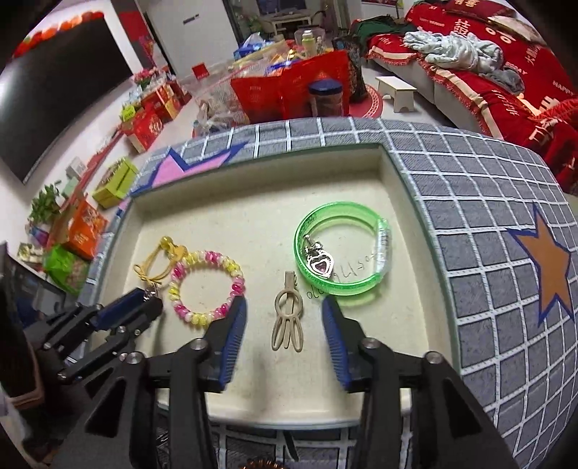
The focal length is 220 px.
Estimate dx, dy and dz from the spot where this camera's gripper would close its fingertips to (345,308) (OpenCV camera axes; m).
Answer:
(0.042, 0.006, 0.017)

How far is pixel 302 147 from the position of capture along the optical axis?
0.832ft

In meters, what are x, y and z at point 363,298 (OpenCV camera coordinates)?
(0.057, 0.036, 0.147)

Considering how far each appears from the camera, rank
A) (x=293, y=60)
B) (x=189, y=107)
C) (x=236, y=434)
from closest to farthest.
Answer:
1. (x=236, y=434)
2. (x=293, y=60)
3. (x=189, y=107)

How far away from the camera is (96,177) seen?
125.1 centimetres

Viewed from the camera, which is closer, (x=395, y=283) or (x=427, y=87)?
(x=395, y=283)

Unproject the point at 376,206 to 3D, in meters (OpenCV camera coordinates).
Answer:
(0.083, -0.036, 0.183)

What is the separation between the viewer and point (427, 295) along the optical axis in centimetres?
12.7

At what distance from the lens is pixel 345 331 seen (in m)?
0.085

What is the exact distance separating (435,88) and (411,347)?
1459 mm

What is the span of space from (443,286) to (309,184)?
0.490 feet

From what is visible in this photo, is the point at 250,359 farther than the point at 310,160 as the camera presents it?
No

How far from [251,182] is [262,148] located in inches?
3.32

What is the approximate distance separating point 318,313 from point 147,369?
0.375 ft

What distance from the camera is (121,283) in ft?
0.647

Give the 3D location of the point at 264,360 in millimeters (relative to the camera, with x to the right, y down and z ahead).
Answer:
(-12, 78, 139)

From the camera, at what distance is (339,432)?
105 millimetres

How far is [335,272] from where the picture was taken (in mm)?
160

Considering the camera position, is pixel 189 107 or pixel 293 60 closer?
pixel 293 60

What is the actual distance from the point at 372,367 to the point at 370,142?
0.618 ft

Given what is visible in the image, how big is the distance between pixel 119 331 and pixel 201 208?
0.151 metres

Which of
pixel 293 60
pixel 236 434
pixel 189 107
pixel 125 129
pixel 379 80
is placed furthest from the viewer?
pixel 189 107

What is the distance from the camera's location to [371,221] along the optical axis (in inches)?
6.63

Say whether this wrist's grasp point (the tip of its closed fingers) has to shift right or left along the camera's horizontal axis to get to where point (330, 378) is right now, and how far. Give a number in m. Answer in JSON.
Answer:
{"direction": "right", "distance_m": 0.030}

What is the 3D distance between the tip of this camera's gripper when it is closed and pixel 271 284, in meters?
0.039

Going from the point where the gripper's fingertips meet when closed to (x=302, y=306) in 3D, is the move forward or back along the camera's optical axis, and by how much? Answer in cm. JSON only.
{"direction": "forward", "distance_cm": 1.9}

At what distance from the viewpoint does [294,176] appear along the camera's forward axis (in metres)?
0.207
